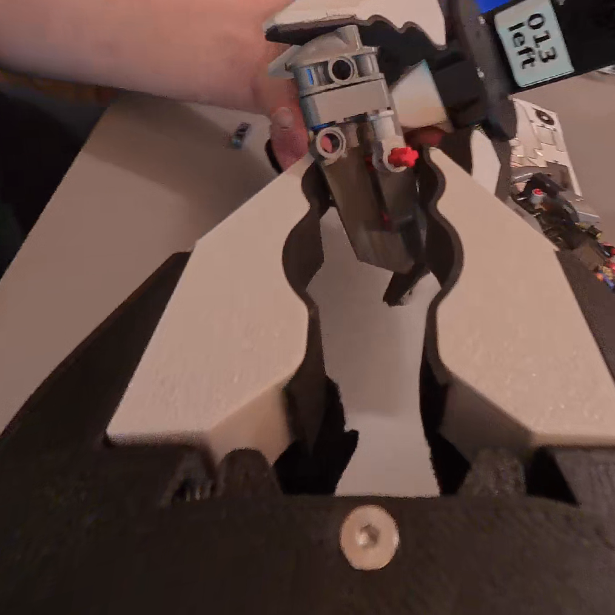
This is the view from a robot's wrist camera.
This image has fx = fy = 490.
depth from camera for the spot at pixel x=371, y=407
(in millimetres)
273 mm.
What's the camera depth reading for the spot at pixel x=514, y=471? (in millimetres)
61 mm.
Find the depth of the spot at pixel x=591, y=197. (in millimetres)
402 mm.
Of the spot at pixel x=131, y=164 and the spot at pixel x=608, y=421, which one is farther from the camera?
The spot at pixel x=131, y=164.
